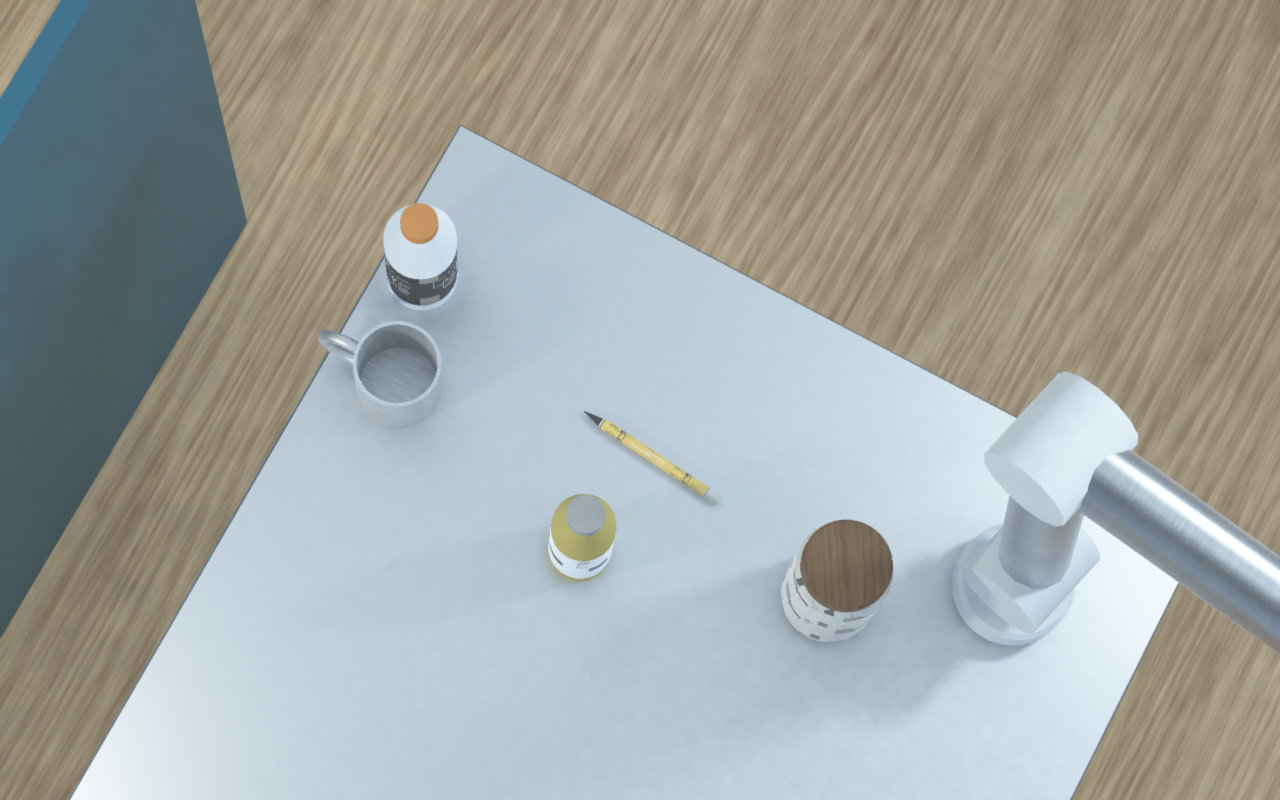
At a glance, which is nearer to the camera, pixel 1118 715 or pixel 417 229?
pixel 417 229

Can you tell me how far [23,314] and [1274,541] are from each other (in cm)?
139.5

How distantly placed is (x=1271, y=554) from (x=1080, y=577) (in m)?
0.291

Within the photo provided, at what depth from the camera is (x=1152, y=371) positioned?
345.4cm

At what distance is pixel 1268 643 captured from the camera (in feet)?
7.364

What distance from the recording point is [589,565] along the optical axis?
253.8 cm

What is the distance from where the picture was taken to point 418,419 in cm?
261.3

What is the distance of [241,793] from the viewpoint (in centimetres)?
254.9

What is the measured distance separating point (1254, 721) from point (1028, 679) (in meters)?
0.841

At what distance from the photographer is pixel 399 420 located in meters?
2.598

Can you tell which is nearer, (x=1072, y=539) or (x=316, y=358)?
(x=1072, y=539)

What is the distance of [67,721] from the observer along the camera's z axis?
3.304 m

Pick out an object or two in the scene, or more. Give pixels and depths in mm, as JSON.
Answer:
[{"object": "jar", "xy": [837, 580], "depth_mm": 2470}]

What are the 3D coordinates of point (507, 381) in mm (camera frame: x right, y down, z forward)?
(-110, -15, 2641)

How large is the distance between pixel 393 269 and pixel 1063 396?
2.002 ft

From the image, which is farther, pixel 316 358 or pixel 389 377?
pixel 316 358

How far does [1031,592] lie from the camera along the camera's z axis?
2.483m

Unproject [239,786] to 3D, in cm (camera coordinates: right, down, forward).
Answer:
(-32.1, 30.9, 255.1)
